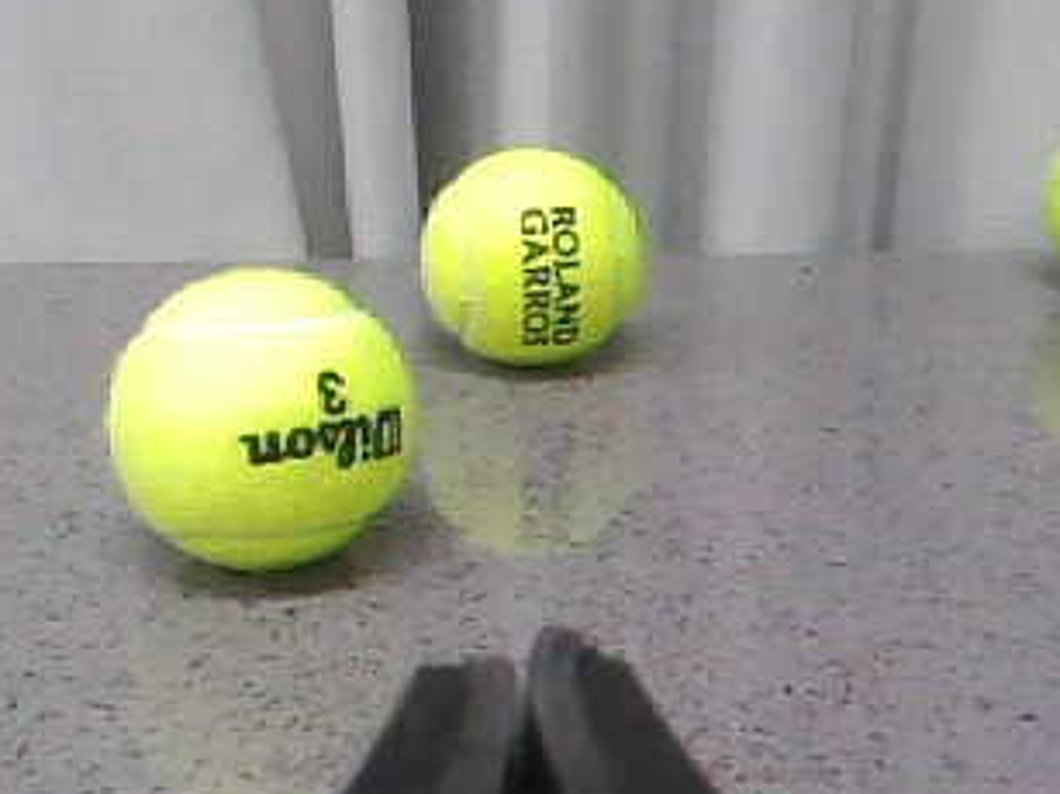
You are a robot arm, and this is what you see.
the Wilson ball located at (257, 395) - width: 3 inches.
